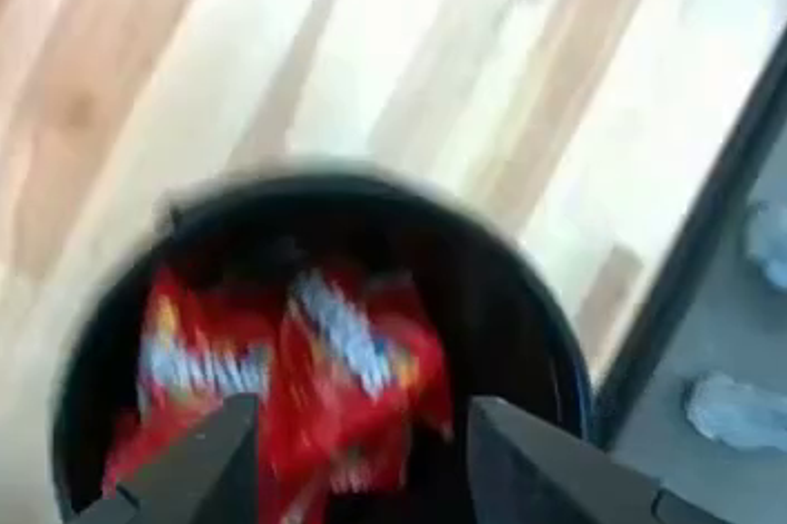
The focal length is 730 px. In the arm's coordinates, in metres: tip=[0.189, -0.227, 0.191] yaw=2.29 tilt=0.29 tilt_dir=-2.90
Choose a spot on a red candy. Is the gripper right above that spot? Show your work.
Red candy: at (295, 371)
Going straight down, the gripper lands at: (280, 325)
Offset right in the picture: about 0.005 m
Offset up in the picture: about -0.016 m
Picture right, in the arm's axes = (cos(yaw), sin(yaw)) = (cos(2.29), sin(2.29)) = (-0.659, 0.752)
Picture up, in the arm's axes = (-sin(yaw), cos(yaw)) = (-0.752, -0.659)
Move = offset right * picture right + offset up * picture up = 0.005 * (-0.659, 0.752) + (-0.016) * (-0.752, -0.659) = (0.009, 0.014) m
Target = tip + move = (0.189, -0.227) + (0.009, 0.014) = (0.198, -0.213) m
Distance to move = sqrt(0.009^2 + 0.014^2) = 0.017 m
Lined up (within 0.02 m)? 0.017 < 0.02, so yes
